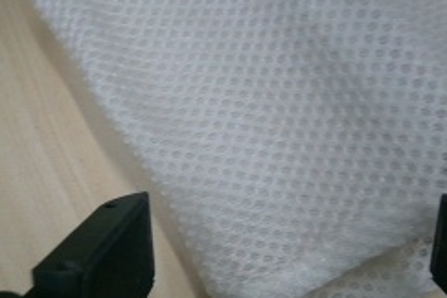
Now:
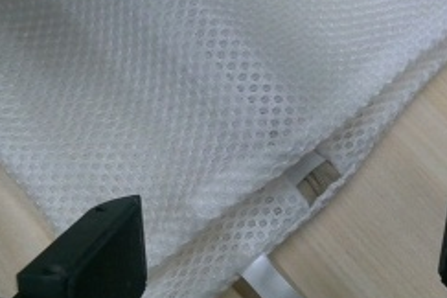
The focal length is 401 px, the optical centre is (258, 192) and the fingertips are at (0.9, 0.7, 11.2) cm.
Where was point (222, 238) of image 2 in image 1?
[367, 275]
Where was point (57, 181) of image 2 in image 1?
[197, 185]
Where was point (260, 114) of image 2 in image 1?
[444, 146]
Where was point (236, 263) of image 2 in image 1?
out of view
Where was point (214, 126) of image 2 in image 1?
[386, 151]
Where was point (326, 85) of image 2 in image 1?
out of view
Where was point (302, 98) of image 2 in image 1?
out of view
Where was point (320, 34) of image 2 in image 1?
out of view
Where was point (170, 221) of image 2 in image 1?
[318, 251]
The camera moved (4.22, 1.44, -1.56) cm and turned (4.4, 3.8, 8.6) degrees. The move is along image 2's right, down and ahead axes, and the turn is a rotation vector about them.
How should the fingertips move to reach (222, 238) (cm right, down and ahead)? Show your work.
Match in image 1: (367, 275)
Lens distortion: small
With the camera's turn undone = (367, 275) rotated by (-4.4, -3.8, -8.6) degrees = (354, 290)
Shift in x = 354 − 222 = 132 px
Pixels from centre = 354 − 258 = 96 px
Depth = (focal length × move right − pixels from centre × move ahead) / shift = (401 × 4.22 − 96 × (-1.56)) / 132 = (1692.22 − (-149.76)) / 132 = 1841.98 / 132 = 14.0 cm
Right of the camera = (x − centre x) × depth / focal length = (222 − 258) × 14.0 / 401 = -1.3 cm
Down from the camera = (y − centre y) × depth / focal length = (238 − 192) × 14.0 / 401 = 1.6 cm
From the fingertips = (right, down, depth) − fingertips = (-1.3, 1.6, 14.0) − (0.9, 0.7, 11.2) = (-2.2, 0.9, 2.8) cm
Between the fingers? no
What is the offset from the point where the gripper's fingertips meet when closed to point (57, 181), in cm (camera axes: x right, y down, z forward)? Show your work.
Match in image 1: (197, 185)
Lens distortion: small
With the camera's turn undone = (197, 185) rotated by (-4.4, -3.8, -8.6) degrees = (171, 227)
Shift in x = 171 − 57 = 114 px
Pixels from centre = 171 − 258 = -87 px
Depth = (focal length × move right − pixels from centre × move ahead) / shift = (401 × 4.22 − (-87) × (-1.56)) / 114 = (1692.22 − 135.72) / 114 = 1556.5 / 114 = 13.7 cm
Right of the camera = (x − centre x) × depth / focal length = (57 − 258) × 13.7 / 401 = -6.9 cm
Down from the camera = (y − centre y) × depth / focal length = (181 − 192) × 13.7 / 401 = -0.4 cm
From the fingertips = (right, down, depth) − fingertips = (-6.9, -0.4, 13.7) − (0.9, 0.7, 11.2) = (-7.8, -1.1, 2.5) cm
Between the fingers? no
